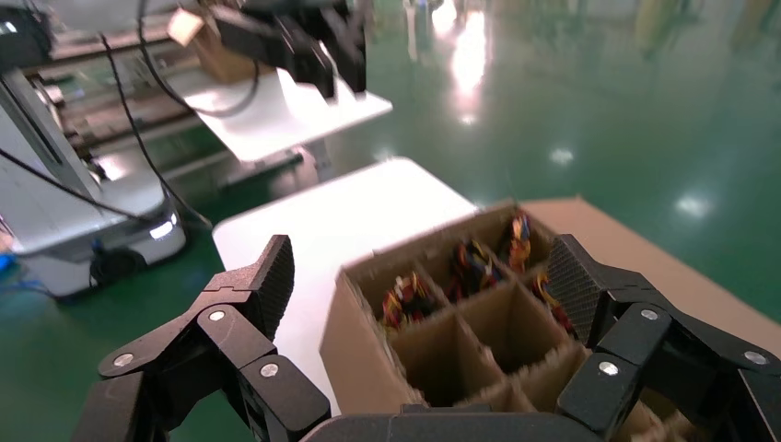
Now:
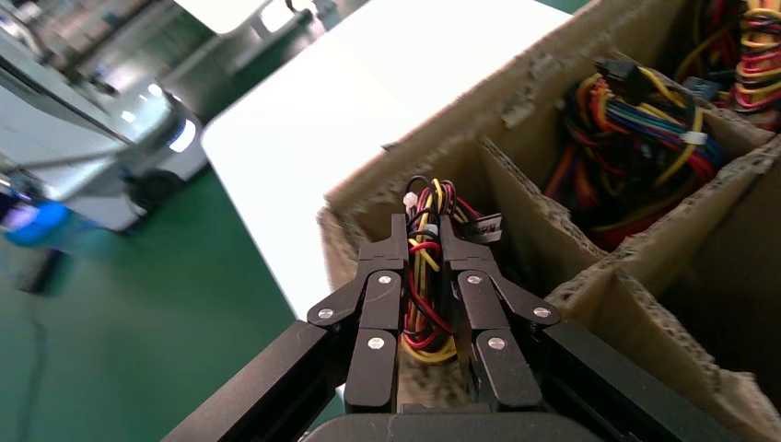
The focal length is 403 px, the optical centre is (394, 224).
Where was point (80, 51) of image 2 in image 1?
[99, 137]
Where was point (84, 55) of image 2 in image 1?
[101, 141]
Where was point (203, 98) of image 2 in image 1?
[188, 198]
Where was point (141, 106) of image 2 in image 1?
[137, 192]
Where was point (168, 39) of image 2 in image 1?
[171, 145]
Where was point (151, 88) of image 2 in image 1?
[150, 181]
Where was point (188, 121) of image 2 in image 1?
[173, 214]
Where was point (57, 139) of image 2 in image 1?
[53, 201]
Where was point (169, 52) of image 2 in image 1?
[169, 155]
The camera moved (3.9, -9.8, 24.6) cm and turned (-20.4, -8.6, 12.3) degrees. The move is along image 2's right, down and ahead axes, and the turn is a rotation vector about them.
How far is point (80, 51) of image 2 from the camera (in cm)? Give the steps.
Same point in image 1: (99, 137)
Lens distortion: small
Without the rotation = (99, 137) rotated by (20.4, 8.6, -12.3) degrees = (129, 51)
Disparity in x = 129 - 80 = 49 px
Pixels from centre = 129 - 394 = -265 px
Depth = (focal length · move right - pixels from centre · move ahead) / disparity = (403 · 3.9 - (-265) · 24.6) / 49 = (1571.7 - (-6519)) / 49 = 8090.7 / 49 = 165.1 cm
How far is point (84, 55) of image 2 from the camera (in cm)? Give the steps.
Same point in image 1: (101, 141)
Lens distortion: small
Without the rotation = (101, 141) rotated by (20.4, 8.6, -12.3) degrees = (133, 55)
Disparity in x = 133 - 84 = 49 px
Pixels from centre = 133 - 394 = -261 px
Depth = (focal length · move right - pixels from centre · move ahead) / disparity = (403 · 3.9 - (-261) · 24.6) / 49 = (1571.7 - (-6420.6)) / 49 = 7992.3 / 49 = 163.1 cm
